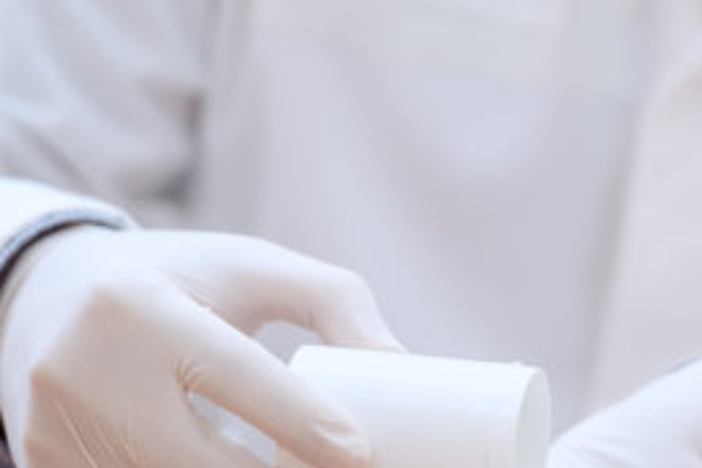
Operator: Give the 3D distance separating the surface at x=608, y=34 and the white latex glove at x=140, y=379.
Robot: approx. 305 mm
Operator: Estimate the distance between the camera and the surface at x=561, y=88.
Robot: approx. 886 mm
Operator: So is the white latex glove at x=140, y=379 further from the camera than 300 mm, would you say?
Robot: yes
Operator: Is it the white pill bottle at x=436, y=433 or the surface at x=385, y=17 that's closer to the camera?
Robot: the white pill bottle at x=436, y=433
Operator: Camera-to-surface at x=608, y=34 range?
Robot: approx. 889 mm
